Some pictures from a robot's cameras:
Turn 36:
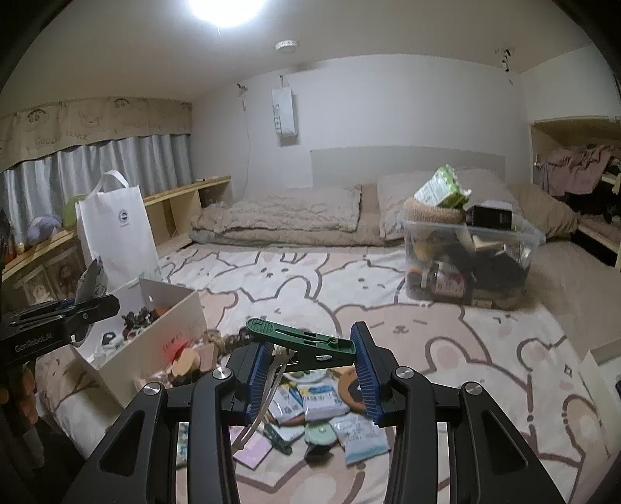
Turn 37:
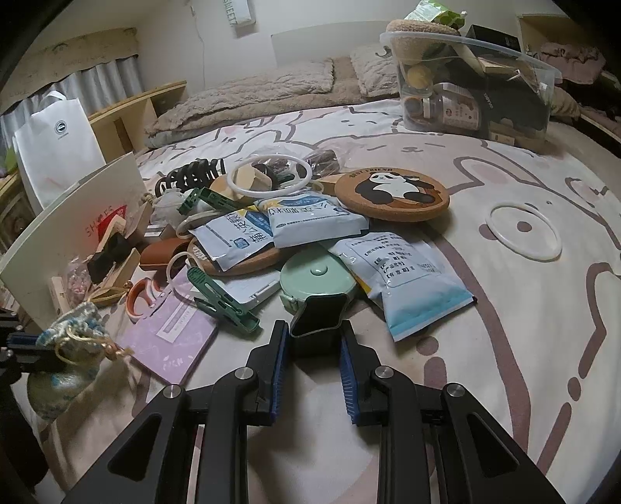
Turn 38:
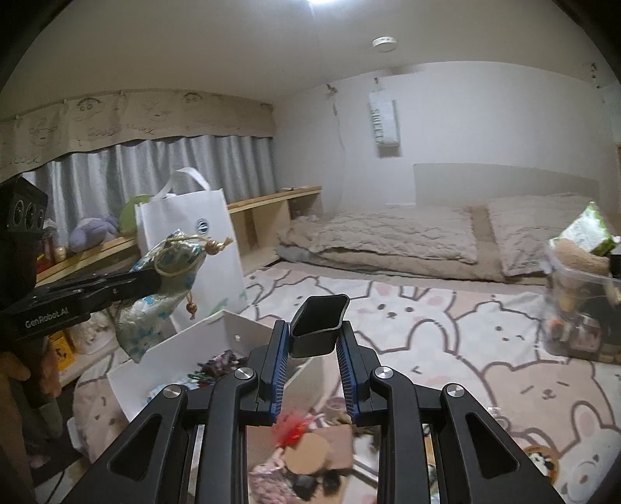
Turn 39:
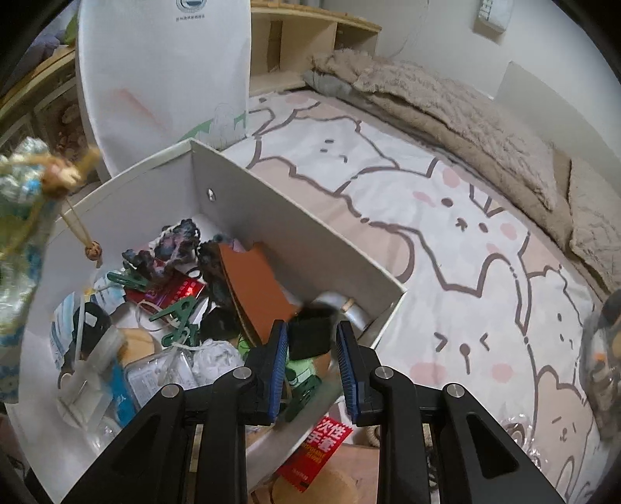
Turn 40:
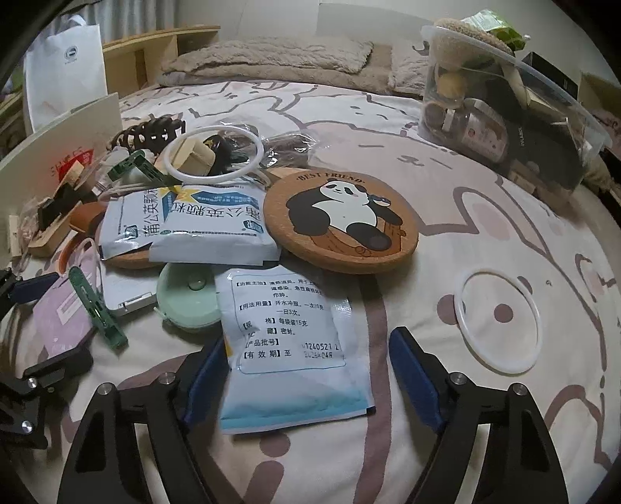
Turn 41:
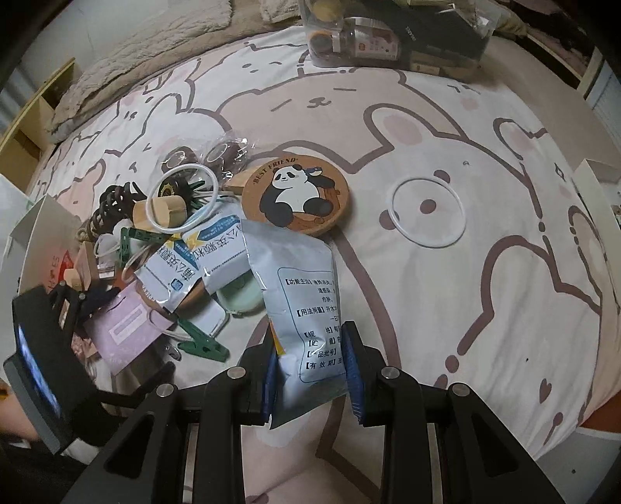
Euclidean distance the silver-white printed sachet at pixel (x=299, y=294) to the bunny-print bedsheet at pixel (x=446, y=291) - 0.14 m
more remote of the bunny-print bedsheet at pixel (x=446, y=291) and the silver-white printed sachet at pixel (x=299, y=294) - the bunny-print bedsheet
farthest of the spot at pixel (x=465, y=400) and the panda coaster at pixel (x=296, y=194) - the panda coaster at pixel (x=296, y=194)
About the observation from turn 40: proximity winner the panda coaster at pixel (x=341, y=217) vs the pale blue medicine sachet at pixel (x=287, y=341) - the pale blue medicine sachet
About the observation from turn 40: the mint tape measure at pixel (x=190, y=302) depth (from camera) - 0.10 m
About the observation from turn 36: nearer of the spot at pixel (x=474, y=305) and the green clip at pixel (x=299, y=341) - the green clip at pixel (x=299, y=341)
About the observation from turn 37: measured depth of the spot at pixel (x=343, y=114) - 0.51 m
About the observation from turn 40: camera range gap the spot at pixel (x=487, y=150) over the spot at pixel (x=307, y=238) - 0.16 m
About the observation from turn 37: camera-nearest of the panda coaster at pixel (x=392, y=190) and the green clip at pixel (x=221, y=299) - the green clip
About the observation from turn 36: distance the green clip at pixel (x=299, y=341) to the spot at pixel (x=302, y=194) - 1.11 m
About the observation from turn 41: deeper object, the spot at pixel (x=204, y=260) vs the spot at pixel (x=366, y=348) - the spot at pixel (x=204, y=260)
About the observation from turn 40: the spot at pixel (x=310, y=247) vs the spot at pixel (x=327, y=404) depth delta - 0.03 m
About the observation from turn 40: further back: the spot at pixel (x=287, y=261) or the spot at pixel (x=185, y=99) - the spot at pixel (x=185, y=99)
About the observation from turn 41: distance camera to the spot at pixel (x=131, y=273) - 0.20 m
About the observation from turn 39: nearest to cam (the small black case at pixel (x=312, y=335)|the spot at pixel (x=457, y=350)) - the small black case at pixel (x=312, y=335)
